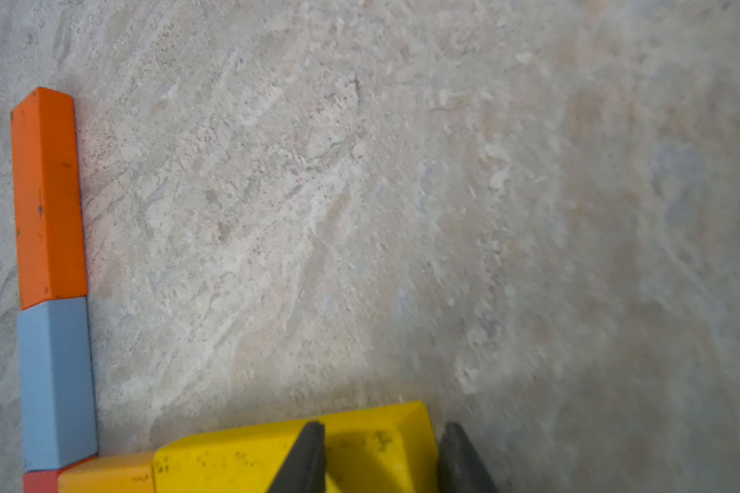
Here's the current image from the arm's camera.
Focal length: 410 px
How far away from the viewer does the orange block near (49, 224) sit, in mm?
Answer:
Roughly 173 mm.
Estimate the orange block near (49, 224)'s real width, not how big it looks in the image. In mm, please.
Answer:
About 29 mm, judging by the image.
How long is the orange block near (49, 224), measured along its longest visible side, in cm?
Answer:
It's about 8.8 cm long.
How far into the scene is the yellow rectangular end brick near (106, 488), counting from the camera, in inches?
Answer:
Close to 5.5 in.
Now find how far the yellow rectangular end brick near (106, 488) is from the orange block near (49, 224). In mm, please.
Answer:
Close to 100 mm.
